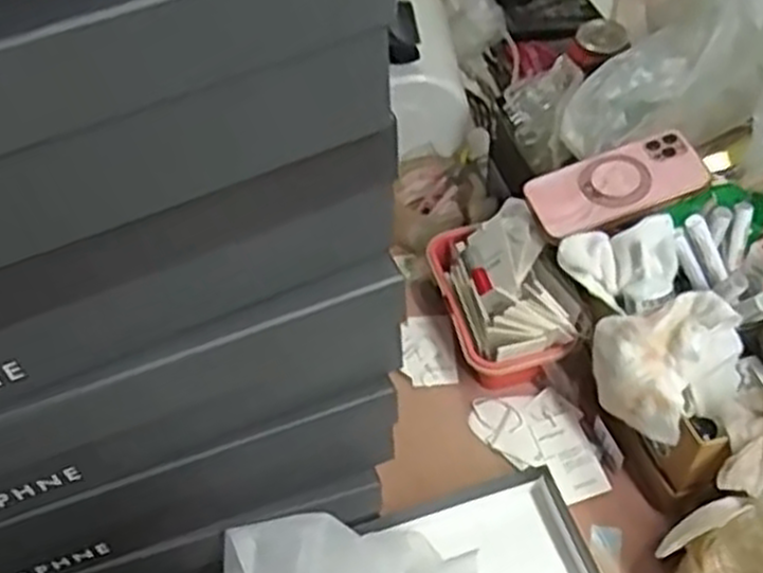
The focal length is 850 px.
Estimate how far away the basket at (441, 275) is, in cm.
76.3
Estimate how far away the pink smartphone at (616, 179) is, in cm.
72.1
